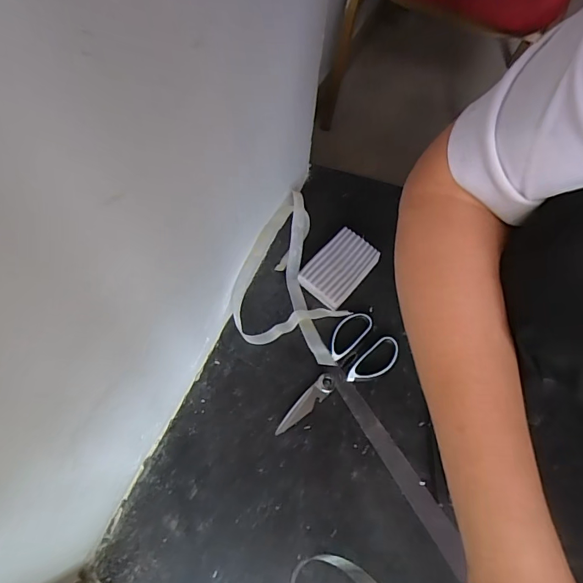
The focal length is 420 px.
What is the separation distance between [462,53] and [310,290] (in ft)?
3.892

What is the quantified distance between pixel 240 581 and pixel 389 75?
4.382ft

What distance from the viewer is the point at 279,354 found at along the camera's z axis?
57.1 centimetres

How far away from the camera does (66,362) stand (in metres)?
0.270

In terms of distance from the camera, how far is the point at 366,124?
128.0 cm

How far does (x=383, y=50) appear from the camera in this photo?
1.273m

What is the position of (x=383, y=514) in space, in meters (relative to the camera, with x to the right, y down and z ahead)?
(0.108, 0.263, 0.498)

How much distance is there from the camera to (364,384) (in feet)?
1.815

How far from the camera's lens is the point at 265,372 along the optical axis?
56.4 centimetres

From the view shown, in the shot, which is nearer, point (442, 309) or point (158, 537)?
point (442, 309)

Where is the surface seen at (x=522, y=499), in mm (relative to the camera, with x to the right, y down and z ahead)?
(117, 105, 214)

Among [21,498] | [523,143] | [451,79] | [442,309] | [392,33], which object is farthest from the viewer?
[451,79]

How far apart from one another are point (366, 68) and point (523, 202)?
1196 millimetres

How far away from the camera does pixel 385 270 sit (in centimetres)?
64.5

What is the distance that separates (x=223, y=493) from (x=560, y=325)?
42.3 centimetres

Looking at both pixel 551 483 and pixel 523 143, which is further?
pixel 551 483

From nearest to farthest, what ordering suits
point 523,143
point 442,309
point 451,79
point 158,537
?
point 523,143 < point 442,309 < point 158,537 < point 451,79

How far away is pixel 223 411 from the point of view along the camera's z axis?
54.0cm

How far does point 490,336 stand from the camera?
24.1 centimetres

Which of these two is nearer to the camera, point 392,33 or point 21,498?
point 21,498

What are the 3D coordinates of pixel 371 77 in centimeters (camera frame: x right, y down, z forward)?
(23.9, -63.8, 126.3)

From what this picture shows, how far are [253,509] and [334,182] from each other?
48.4 centimetres

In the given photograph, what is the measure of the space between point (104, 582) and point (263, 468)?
20.4cm
